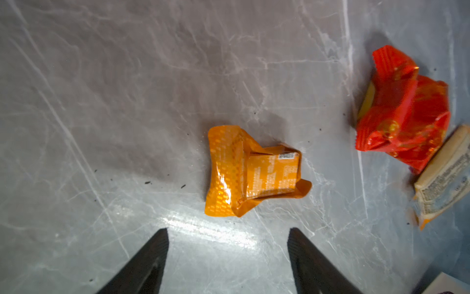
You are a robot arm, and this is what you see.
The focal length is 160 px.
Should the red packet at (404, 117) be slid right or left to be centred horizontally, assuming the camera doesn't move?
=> left
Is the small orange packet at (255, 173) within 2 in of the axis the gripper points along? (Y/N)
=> Y.
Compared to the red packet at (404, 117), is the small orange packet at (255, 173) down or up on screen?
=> down
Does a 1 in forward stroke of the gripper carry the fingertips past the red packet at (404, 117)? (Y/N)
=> N.
